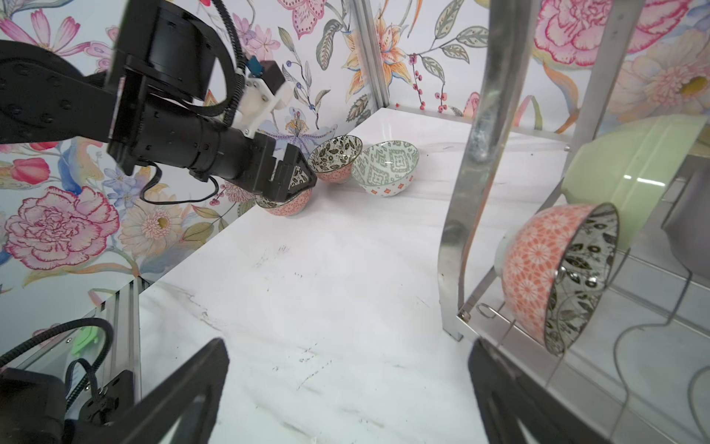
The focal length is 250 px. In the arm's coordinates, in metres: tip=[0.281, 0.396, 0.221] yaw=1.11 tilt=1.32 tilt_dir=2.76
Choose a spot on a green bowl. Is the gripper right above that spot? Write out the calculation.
Green bowl: at (622, 168)
Where the gripper would land: (412, 441)
Gap right in the image ≈ 0.214 m
Gap up in the image ≈ 0.133 m
Image right, in the arm's axes = (cos(yaw), sin(yaw)) = (cos(1.11), sin(1.11)) = (0.445, 0.896)
Image up, in the arm's axes = (-sin(yaw), cos(yaw)) = (-0.896, 0.445)
Move = gap right × image right + gap up × image up = 0.214 × (0.445, 0.896) + 0.133 × (-0.896, 0.445) = (-0.024, 0.251) m
Target = tip + move = (0.281, 0.396) + (-0.024, 0.251) = (0.257, 0.647) m
Distance to move = √((-0.024)² + 0.251²) = 0.252 m
Lined up (within 0.02 m)? 0.252 ≥ 0.02, so no
